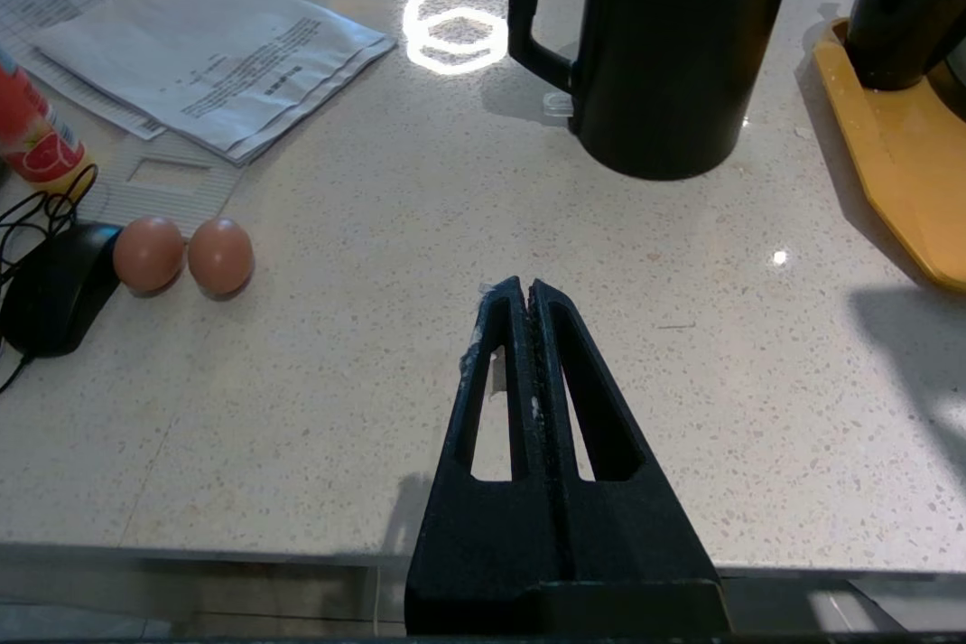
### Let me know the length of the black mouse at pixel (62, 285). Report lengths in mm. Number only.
108

